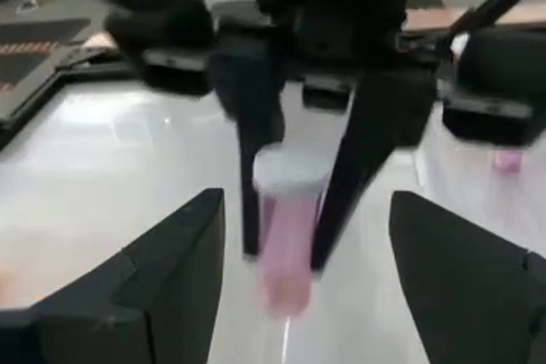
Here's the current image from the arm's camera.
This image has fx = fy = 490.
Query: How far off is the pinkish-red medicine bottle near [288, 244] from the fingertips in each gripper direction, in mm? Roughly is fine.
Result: left: 2 millimeters / down: 45 millimeters / forward: 54 millimeters
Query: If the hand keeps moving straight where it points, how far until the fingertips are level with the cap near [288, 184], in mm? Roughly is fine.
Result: ~54 millimeters
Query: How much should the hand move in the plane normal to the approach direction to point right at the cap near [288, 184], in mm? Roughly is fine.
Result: left: 2 millimeters / down: 21 millimeters
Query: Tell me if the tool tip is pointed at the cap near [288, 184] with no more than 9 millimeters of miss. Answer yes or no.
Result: no
